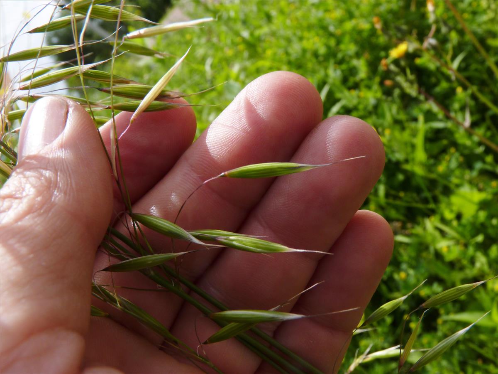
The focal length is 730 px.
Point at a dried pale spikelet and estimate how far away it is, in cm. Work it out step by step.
Pixel: (263, 316)
Edge pixels: (209, 316), (356, 308)
Size in the image = √((356 - 209)² + (316 - 308)²) = 147 px
Actual size ≈ 3.1 cm
Depth = focal length × actual size / size in the image = 730 × 3.1 / 147 = 15.4 cm
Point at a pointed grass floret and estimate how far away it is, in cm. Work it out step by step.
Pixel: (273, 169)
Edge pixels: (217, 176), (364, 156)
Size in the image = √((364 - 217)² + (176 - 156)²) = 148 px
Actual size ≈ 3.1 cm
Depth = focal length × actual size / size in the image = 730 × 3.1 / 148 = 15.3 cm
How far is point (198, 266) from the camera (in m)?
0.187
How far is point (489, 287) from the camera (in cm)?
22.4
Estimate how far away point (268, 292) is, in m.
0.185
